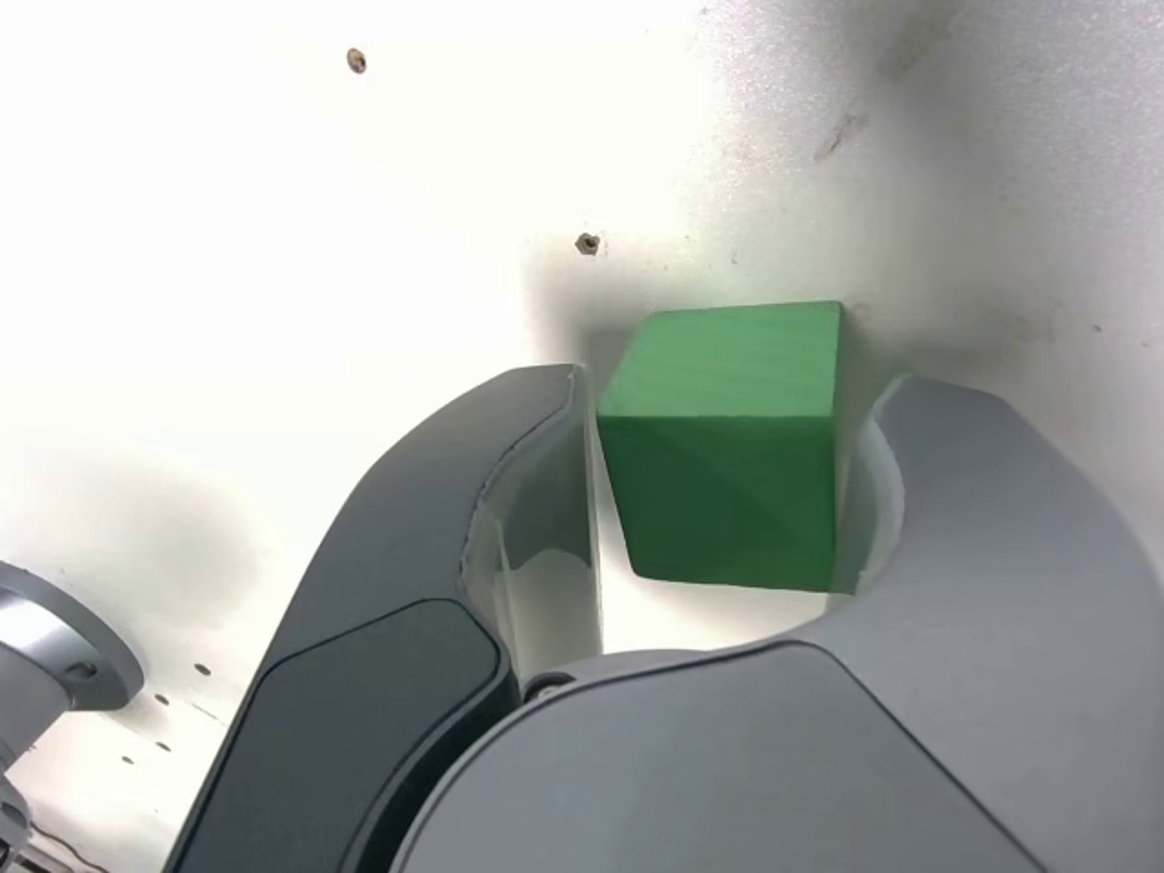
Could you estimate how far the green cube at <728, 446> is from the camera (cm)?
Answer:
11cm
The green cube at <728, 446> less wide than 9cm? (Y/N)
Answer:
Y
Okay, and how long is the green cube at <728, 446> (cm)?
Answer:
6cm
